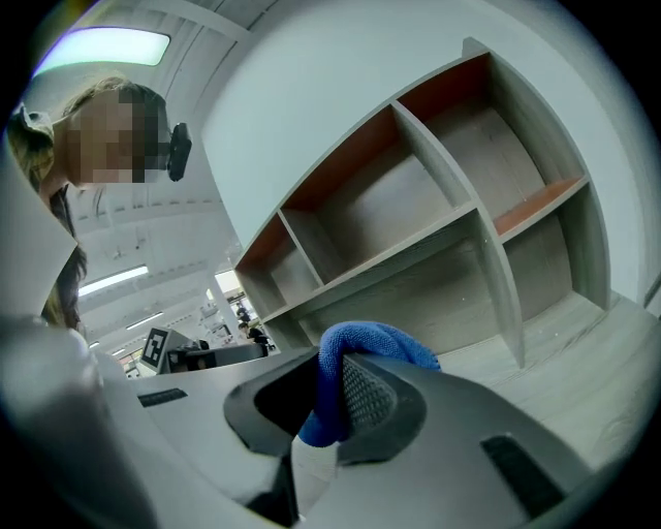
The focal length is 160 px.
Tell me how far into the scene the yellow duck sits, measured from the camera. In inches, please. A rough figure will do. I can't see the yellow duck here.
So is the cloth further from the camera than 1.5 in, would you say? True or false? true
